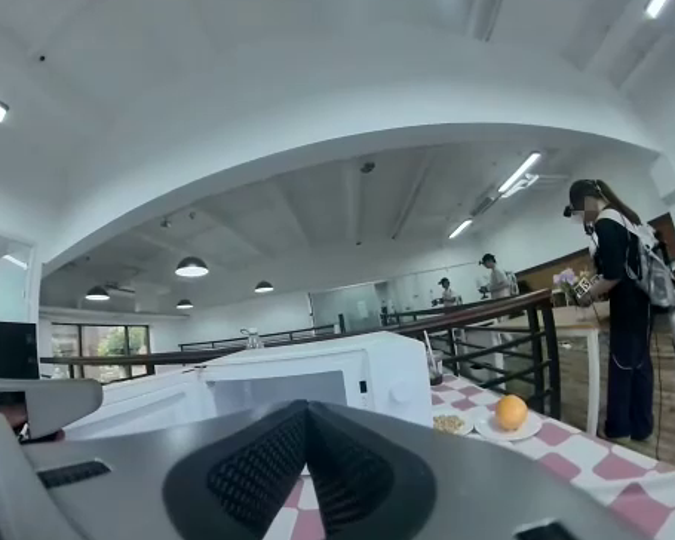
The image puts the point at [300, 143] at a depth of 131 centimeters.
The point at [217, 212] lies at roughly 283 centimeters from the camera.
The camera is separated from the point at [281, 215] by 323 centimeters.
From where the picture was taken, the point at [364, 202] is about 336 centimeters away.
From the viewpoint of this photo, the point at [340, 100] is 134 centimeters away.
From the lens, the point at [371, 187] is about 309 centimeters away.
From where the picture was taken, the point at [343, 241] is about 428 centimeters away.
The vector from the point at [281, 215] to the point at [300, 143] has a length of 202 centimeters.
